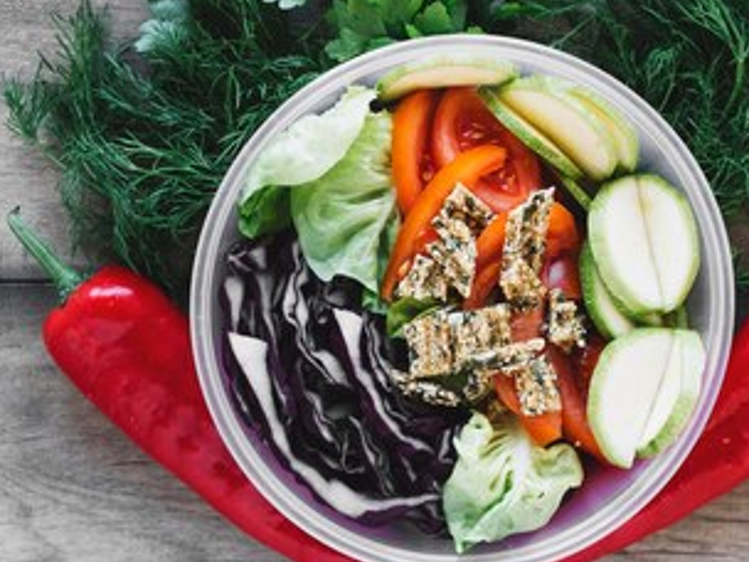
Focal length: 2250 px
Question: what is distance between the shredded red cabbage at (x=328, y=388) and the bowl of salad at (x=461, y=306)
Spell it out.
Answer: Five centimetres

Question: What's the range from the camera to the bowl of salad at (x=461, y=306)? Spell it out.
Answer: Sixty-five centimetres

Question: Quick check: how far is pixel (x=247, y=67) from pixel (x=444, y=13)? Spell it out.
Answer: Six centimetres

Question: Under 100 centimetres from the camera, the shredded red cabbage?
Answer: Yep

